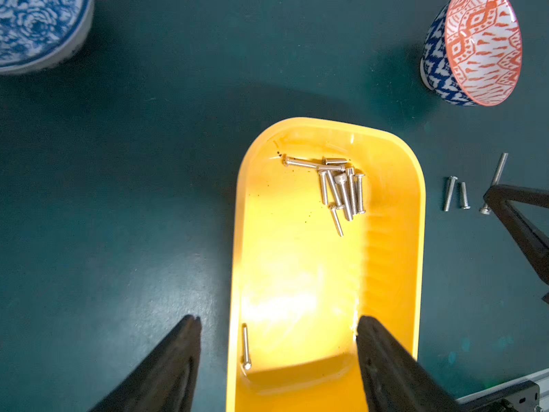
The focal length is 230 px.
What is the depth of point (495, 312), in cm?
32.4
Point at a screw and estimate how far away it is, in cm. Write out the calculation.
Pixel: (453, 178)
Edges: (444, 210), (453, 176)
Apparent span = sqrt((453 - 444)**2 + (210 - 176)**2) = 35 px
True span ~ 4.1 cm
Distance = focal length * true span / apparent span = 230 * 4.1 / 35 = 26.9 cm
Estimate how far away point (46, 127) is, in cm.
16.7
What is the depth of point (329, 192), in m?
0.236
